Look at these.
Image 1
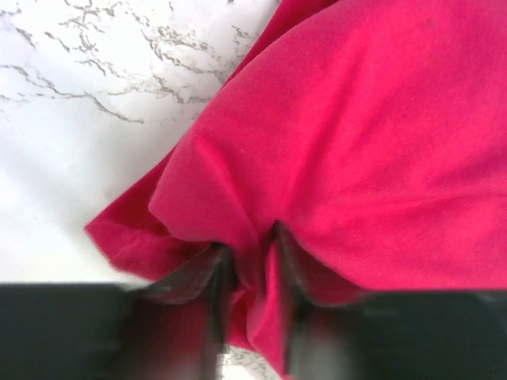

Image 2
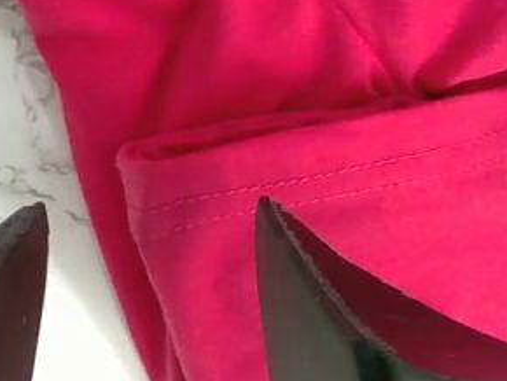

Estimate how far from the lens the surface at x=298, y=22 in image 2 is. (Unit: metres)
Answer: 0.177
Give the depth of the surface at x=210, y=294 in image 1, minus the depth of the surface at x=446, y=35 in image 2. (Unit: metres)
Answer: -0.095
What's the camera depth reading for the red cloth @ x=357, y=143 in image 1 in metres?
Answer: 0.132
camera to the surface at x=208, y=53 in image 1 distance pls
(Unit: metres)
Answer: 0.156
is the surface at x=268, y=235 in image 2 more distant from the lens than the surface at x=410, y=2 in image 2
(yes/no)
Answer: No
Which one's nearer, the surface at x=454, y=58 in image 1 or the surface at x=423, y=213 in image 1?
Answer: surface at x=454, y=58 in image 1
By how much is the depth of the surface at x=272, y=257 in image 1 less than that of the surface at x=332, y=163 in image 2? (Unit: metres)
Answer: 0.050
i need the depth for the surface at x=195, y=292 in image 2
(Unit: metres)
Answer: 0.179
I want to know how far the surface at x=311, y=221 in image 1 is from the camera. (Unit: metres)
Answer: 0.139
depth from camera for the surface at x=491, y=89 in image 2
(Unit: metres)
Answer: 0.189
